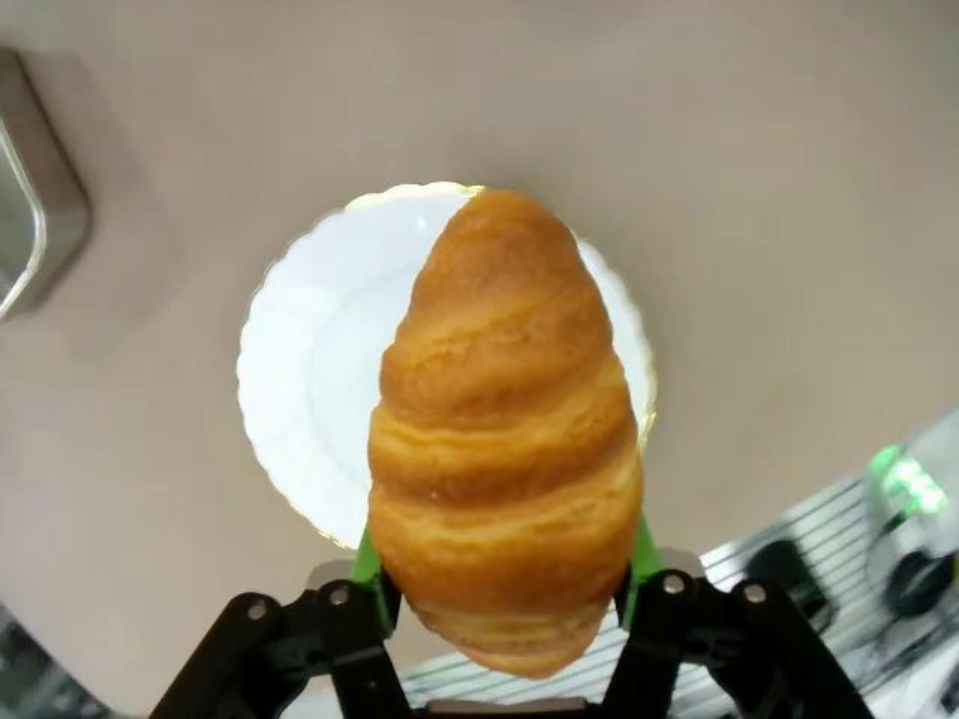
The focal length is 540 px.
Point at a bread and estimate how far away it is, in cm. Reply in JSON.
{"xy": [507, 493], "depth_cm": 10.4}
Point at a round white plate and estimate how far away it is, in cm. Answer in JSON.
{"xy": [327, 307], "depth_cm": 26.5}
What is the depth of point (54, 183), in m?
0.220
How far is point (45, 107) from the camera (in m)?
0.227
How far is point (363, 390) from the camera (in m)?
0.284
